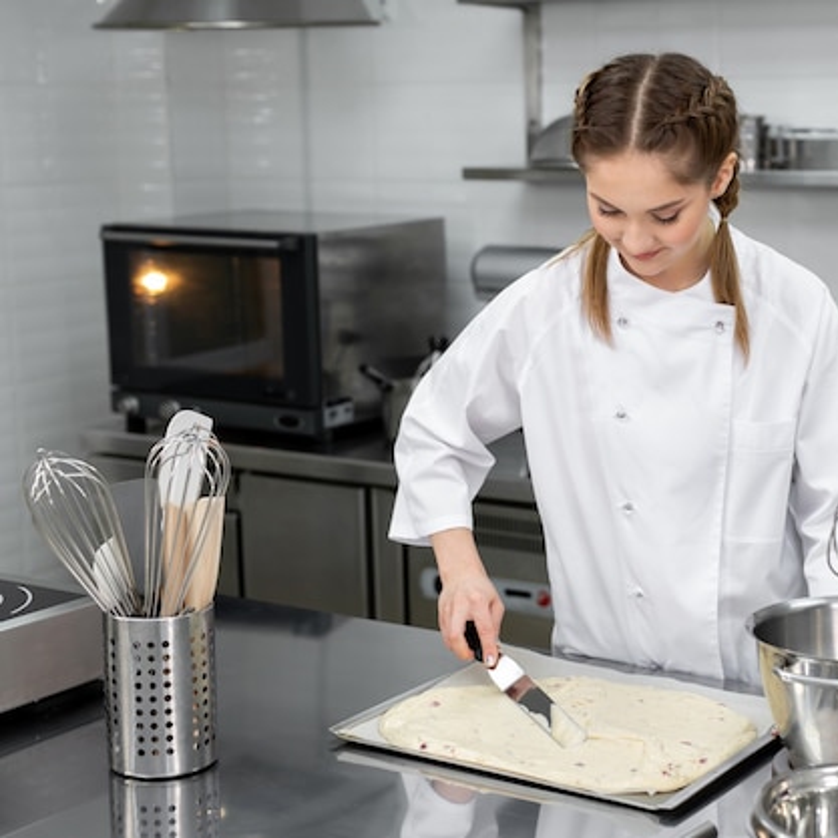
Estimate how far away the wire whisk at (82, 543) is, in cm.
169.4
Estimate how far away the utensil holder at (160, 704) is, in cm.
171.1
